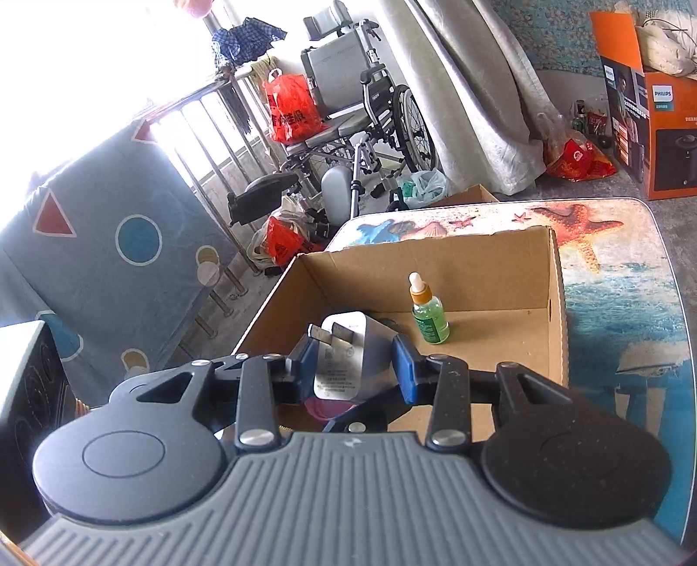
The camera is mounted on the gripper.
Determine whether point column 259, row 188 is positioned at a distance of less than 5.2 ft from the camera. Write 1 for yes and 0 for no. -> 1
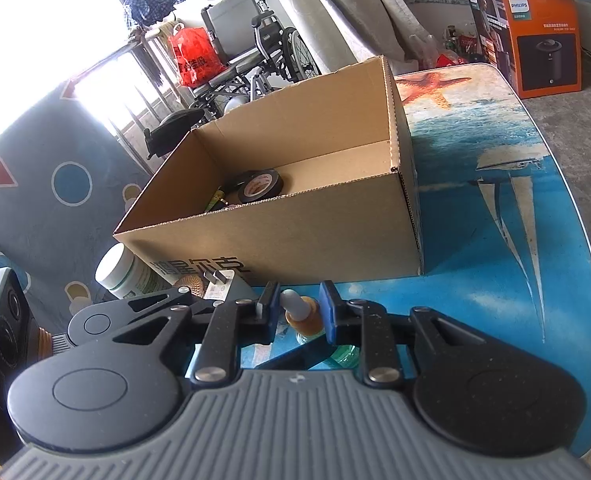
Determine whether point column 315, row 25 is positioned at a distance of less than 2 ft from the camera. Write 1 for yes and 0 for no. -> 0
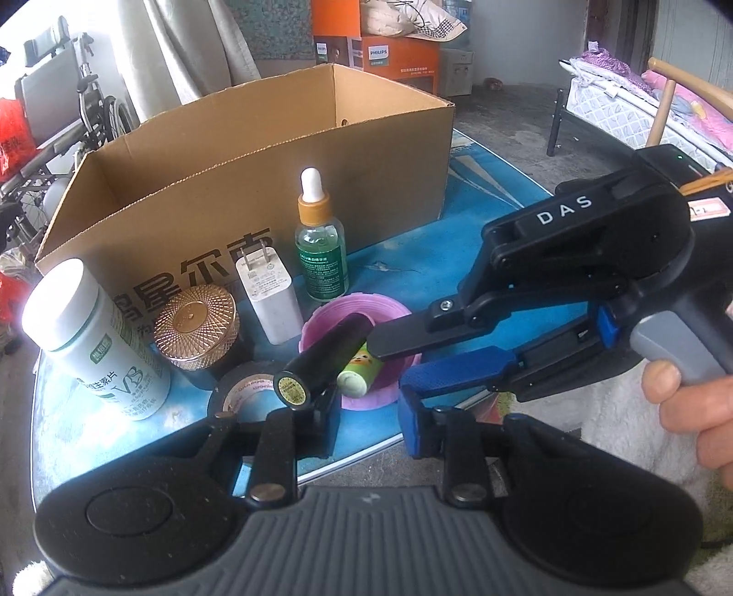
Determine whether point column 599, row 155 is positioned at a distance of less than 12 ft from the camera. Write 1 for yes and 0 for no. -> 1
